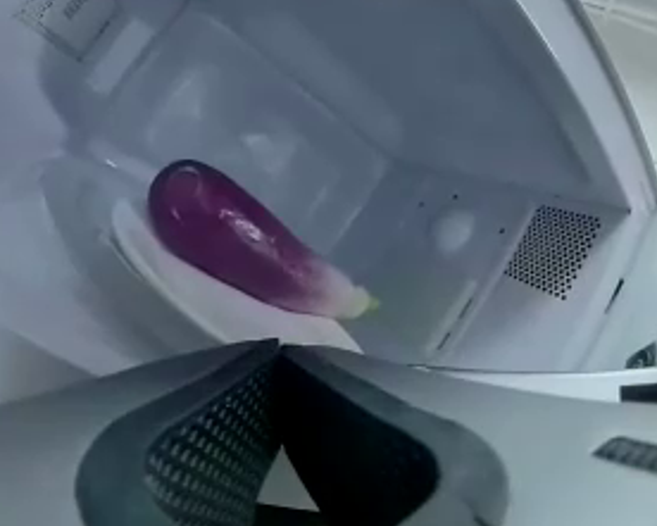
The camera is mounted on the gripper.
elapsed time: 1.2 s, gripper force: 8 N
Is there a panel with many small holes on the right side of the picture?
Yes, there is
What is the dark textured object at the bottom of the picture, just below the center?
It is the gripper's pair of fingers.
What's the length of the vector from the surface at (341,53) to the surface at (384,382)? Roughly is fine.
24 centimeters
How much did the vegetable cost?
Can't tell from the photo
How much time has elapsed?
1.2 s
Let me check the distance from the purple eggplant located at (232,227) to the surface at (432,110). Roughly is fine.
17 centimeters
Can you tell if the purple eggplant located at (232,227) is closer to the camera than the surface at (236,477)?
no
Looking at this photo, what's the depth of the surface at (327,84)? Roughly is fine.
30 centimeters
